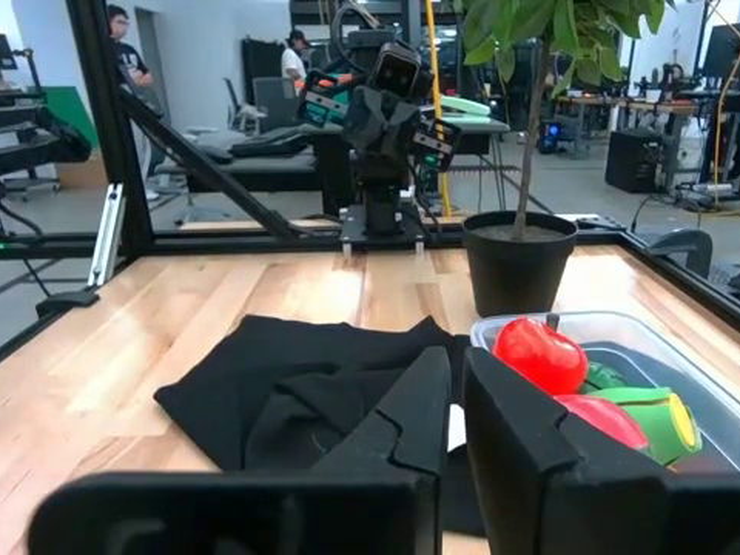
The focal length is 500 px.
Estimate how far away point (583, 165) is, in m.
5.281
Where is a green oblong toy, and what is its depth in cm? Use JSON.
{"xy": [655, 407], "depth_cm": 25.7}
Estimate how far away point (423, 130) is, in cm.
57.0
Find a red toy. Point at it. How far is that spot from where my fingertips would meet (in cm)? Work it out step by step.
Where the fingertips would meet: pixel (461, 367), depth ≈ 10.9 cm
Red toy: pixel (532, 347), depth ≈ 28.0 cm
Forward = object depth - fingertip depth = 28.0 - 10.9 = 17.1 cm
Right of the fingertips ≈ 5.6 cm
Down from the fingertips ≈ 1.8 cm
Straight-line distance = √(forward² + right² + down²) = √(17.1² + 5.6² + 1.8²) = 18.1 cm
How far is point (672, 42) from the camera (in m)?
4.466
